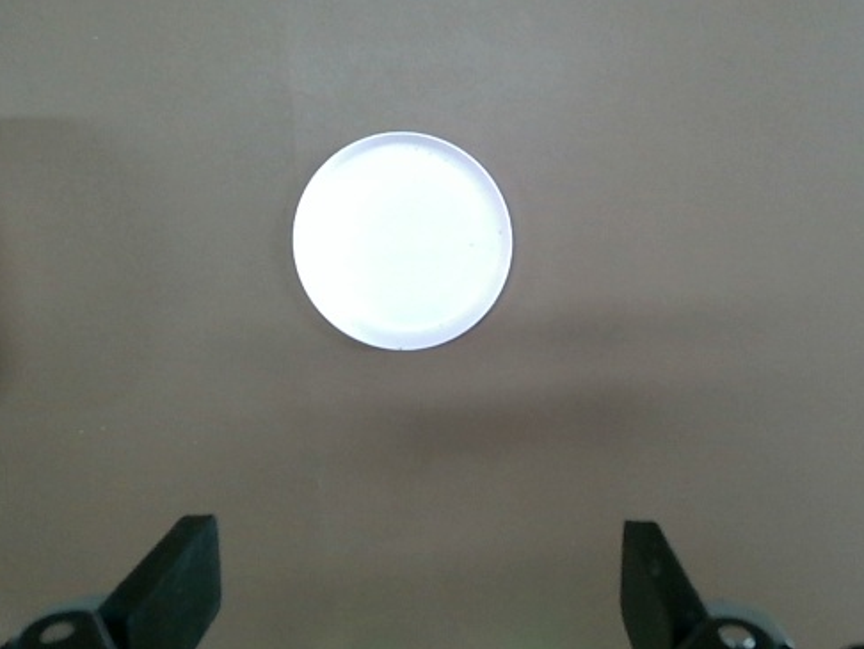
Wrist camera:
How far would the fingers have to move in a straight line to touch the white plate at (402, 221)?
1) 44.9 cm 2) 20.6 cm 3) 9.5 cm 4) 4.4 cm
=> 1
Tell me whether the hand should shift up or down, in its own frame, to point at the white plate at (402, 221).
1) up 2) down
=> 1
